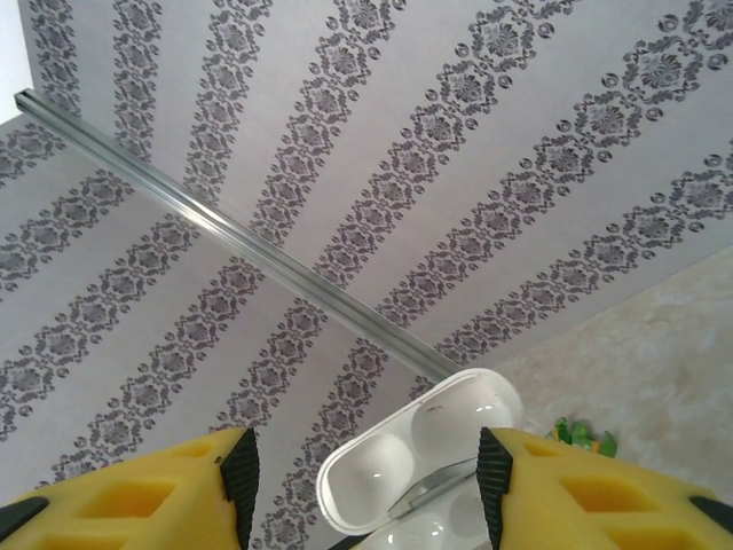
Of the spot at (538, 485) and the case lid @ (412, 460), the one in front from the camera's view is the spot at (538, 485).
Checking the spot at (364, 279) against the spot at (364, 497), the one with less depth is the spot at (364, 497).
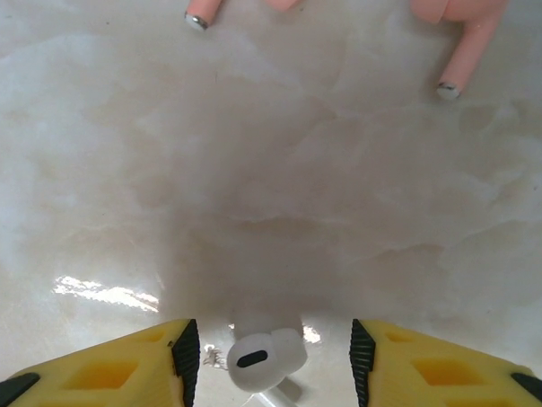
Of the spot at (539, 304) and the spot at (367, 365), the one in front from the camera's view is the spot at (367, 365).
